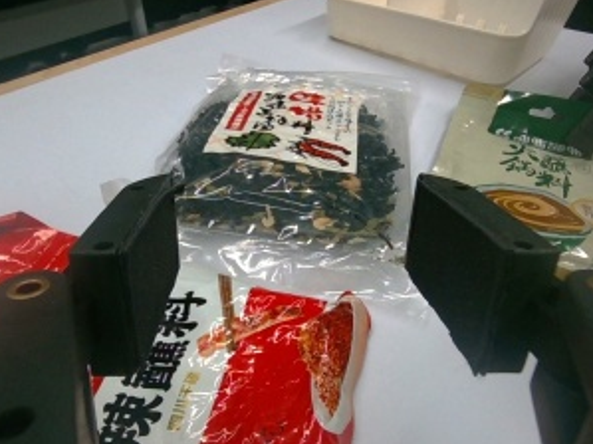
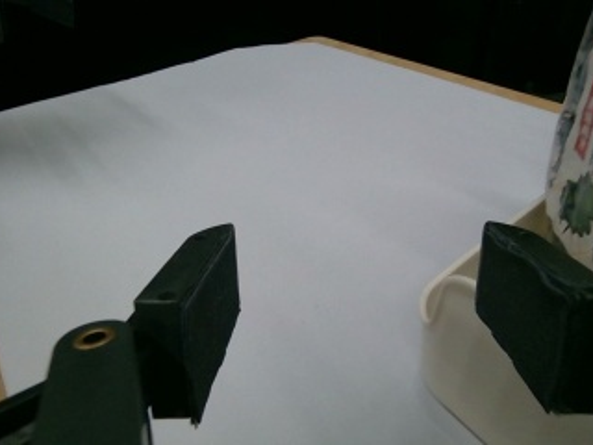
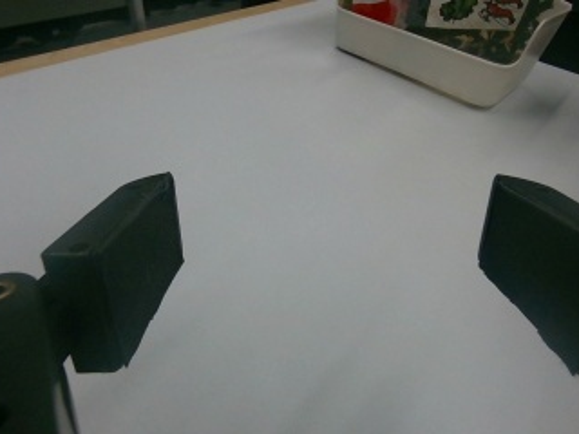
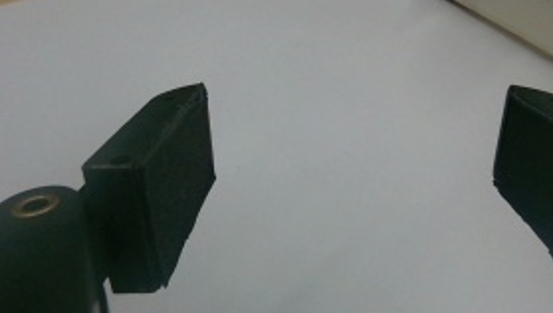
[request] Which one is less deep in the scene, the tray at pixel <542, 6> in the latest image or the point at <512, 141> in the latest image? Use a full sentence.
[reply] From the camera's viewpoint, the closer of the tray at pixel <542, 6> in the latest image and the point at <512, 141> in the latest image is the point at <512, 141> in the latest image.
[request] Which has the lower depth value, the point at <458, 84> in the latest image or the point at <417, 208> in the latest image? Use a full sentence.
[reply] Between the point at <458, 84> in the latest image and the point at <417, 208> in the latest image, the one that comes first in depth is the point at <417, 208> in the latest image.
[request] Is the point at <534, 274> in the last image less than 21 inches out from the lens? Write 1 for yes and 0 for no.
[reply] 1
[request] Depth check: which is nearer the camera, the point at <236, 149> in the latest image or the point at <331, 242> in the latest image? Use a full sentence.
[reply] Of the point at <236, 149> in the latest image and the point at <331, 242> in the latest image, the shallower in depth is the point at <331, 242> in the latest image.
